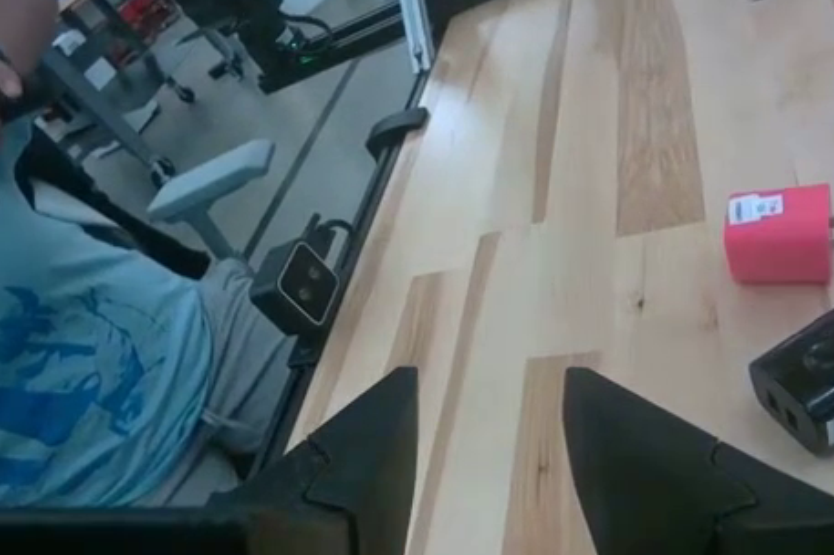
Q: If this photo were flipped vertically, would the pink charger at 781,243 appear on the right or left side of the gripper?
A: right
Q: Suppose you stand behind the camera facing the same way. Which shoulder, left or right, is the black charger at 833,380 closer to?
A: right
